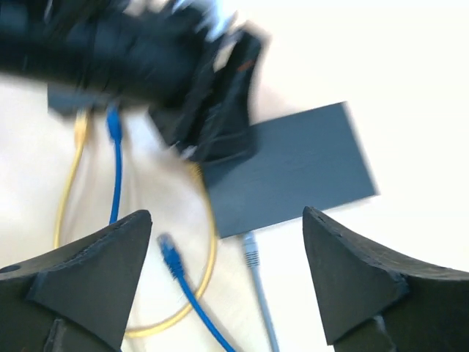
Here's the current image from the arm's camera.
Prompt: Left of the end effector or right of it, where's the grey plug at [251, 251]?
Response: It's right for the grey plug at [251, 251].

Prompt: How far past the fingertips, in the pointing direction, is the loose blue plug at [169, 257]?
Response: That'd be 3.7 cm.

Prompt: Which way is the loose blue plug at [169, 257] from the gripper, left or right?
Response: Looks like left.

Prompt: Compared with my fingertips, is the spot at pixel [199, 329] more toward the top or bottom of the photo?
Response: The spot at pixel [199, 329] is nearer the bottom of the photo than the fingertips.

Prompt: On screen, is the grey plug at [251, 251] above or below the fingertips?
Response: In the photo, the grey plug at [251, 251] is below the fingertips.

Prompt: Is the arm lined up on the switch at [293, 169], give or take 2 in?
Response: no

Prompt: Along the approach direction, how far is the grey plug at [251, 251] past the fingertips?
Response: It's 4.0 cm.

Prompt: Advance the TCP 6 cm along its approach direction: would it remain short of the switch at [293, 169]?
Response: yes

